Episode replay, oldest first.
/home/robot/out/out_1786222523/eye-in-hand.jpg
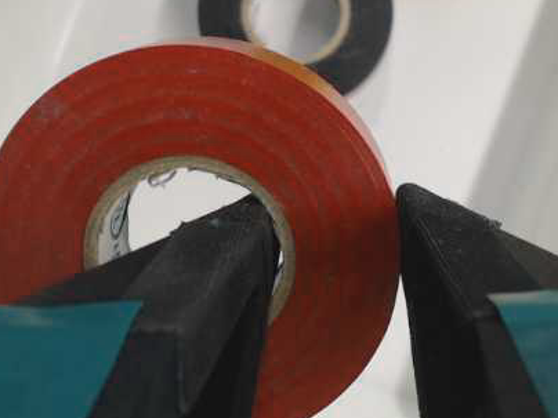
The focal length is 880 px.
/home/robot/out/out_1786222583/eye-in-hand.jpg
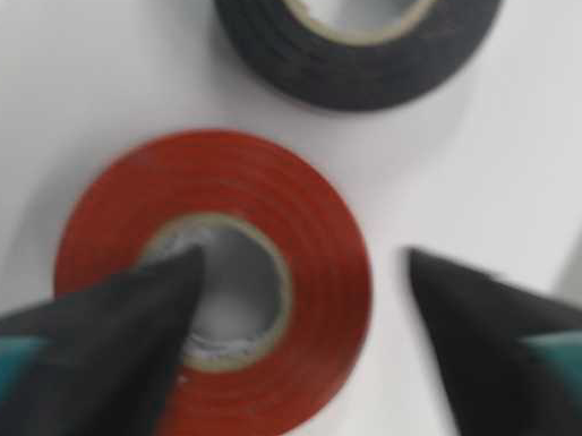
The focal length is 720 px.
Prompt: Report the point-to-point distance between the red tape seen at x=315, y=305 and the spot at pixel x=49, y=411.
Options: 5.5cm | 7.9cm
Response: 7.9cm

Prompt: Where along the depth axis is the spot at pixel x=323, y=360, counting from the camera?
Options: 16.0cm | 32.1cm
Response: 16.0cm

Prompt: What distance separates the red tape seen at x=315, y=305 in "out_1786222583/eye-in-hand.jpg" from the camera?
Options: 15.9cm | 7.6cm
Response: 15.9cm

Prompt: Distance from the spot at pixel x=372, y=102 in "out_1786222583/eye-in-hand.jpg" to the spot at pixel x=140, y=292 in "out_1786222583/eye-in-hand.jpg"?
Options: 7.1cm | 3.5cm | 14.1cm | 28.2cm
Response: 7.1cm

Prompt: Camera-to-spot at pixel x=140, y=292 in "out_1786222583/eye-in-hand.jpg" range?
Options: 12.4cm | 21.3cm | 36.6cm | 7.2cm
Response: 12.4cm

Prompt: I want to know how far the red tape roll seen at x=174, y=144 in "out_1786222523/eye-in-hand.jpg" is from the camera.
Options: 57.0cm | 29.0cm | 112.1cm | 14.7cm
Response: 14.7cm

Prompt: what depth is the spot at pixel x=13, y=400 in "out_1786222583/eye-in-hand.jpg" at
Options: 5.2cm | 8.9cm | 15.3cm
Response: 8.9cm

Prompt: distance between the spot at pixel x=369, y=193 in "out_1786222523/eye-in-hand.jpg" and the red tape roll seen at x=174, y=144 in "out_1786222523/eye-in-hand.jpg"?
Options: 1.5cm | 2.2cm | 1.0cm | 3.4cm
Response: 3.4cm

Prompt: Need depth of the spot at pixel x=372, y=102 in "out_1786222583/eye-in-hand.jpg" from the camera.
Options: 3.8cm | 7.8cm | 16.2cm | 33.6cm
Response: 16.2cm

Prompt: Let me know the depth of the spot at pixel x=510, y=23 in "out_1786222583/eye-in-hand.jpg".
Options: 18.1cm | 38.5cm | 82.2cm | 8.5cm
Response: 18.1cm

